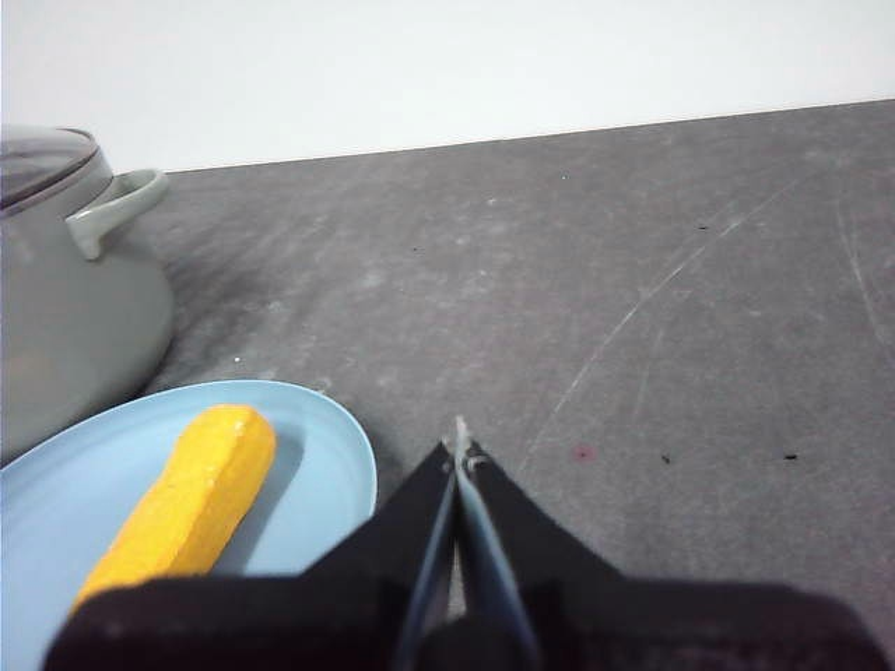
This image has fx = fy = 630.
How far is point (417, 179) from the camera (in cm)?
66.3
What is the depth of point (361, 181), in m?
0.684
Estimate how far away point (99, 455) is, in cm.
32.5
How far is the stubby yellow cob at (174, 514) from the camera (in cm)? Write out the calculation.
True size ≈ 3.9 cm
Opposite edges: (144, 495), (223, 546)
Size in the image = sqrt((223 - 144)^2 + (546 - 495)^2) = 94 px
Depth = focal length * true size / size in the image = 630 * 3.9 / 94 = 26.1 cm
